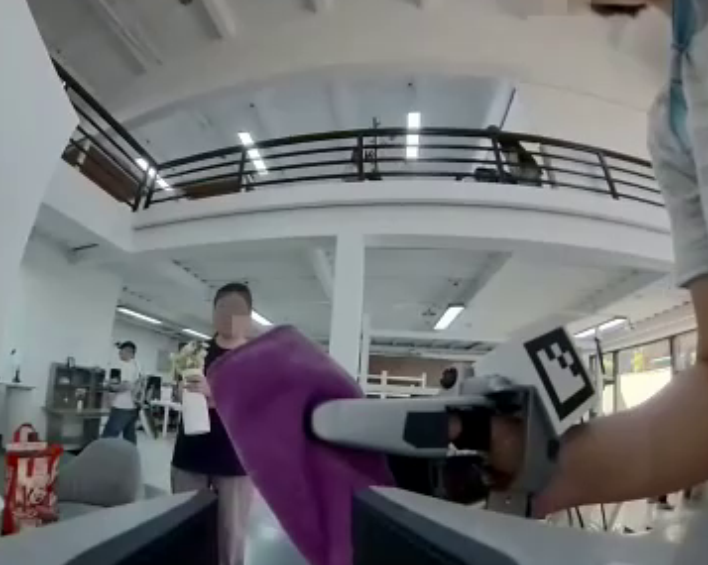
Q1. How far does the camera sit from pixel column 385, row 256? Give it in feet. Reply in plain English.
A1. Roughly 11.0 feet from the viewpoint.

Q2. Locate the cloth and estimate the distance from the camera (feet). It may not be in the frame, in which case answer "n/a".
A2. column 302, row 439, 0.5 feet

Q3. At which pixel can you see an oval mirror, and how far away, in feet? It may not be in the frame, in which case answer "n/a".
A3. n/a

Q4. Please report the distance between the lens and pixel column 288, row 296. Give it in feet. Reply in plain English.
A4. That's 14.2 feet.

